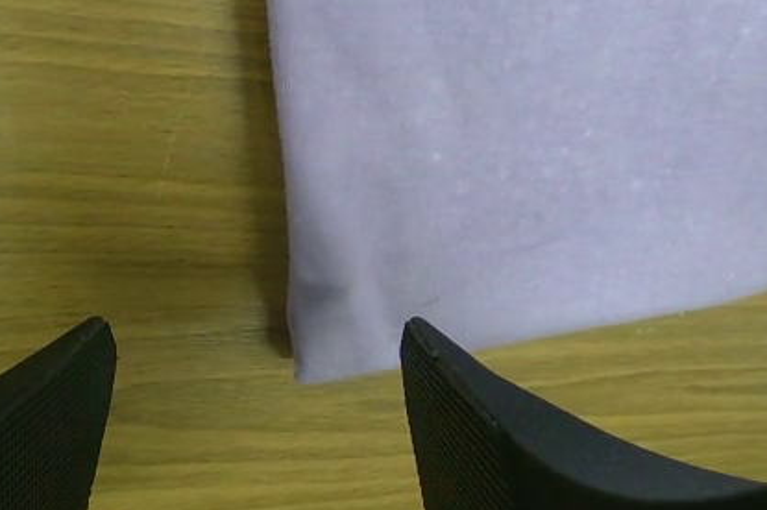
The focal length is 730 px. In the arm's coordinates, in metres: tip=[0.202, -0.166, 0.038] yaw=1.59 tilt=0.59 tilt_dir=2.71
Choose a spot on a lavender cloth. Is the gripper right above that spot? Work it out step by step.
Lavender cloth: at (572, 19)
Spot straight below the gripper: (224, 284)
Offset right in the picture ~ 0.084 m
Offset up in the picture ~ 0.060 m
Picture right, in the arm's axes = (cos(yaw), sin(yaw)) = (cos(1.59), sin(1.59)) = (-0.019, 1.000)
Picture up, in the arm's axes = (-sin(yaw), cos(yaw)) = (-1.000, -0.019)
Move = offset right * picture right + offset up * picture up = 0.084 * (-0.019, 1.000) + 0.060 * (-1.000, -0.019) = (-0.062, 0.083) m
Target = tip + move = (0.202, -0.166) + (-0.062, 0.083) = (0.140, -0.083) m
Length of the move = sqrt((-0.062)**2 + 0.083**2) = 0.104 m
Lined up (within 0.02 m)? 0.104 >= 0.02, so no
